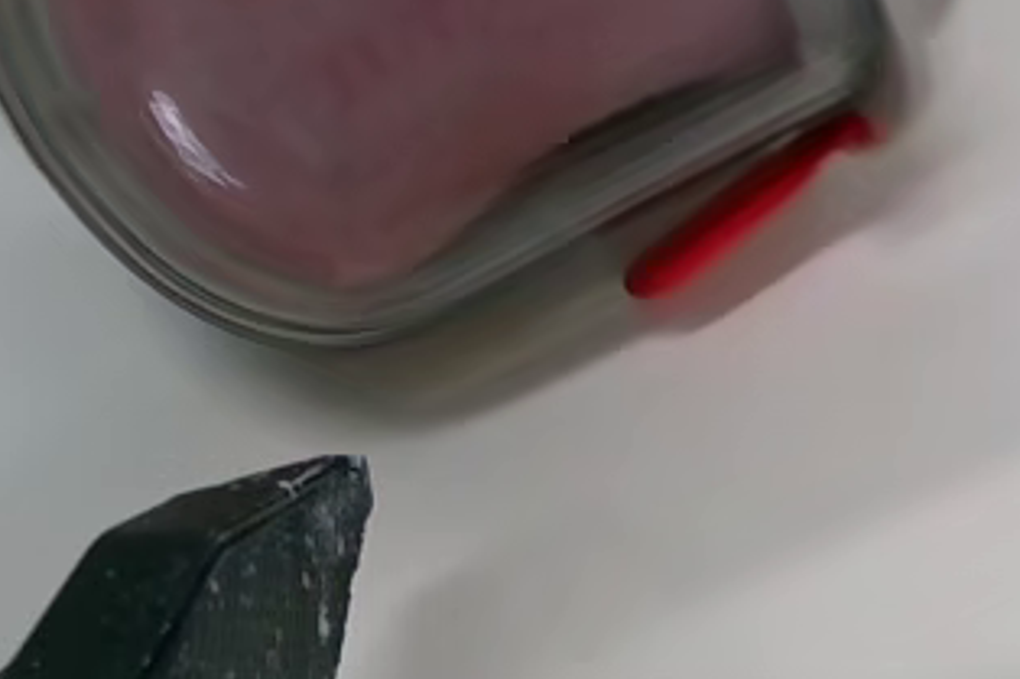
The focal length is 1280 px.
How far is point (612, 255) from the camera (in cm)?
14.5
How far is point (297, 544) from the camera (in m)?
0.087
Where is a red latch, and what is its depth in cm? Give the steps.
Location: (752, 209)
Edge pixels: (635, 294), (863, 116)
Size in pixels = √((863 − 635)² + (294 − 116)²) = 289 px
True size ≈ 3.2 cm
Distance = focal length × true size / size in pixels = 1280 × 3.2 / 289 = 14.2 cm
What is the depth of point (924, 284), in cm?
14.3
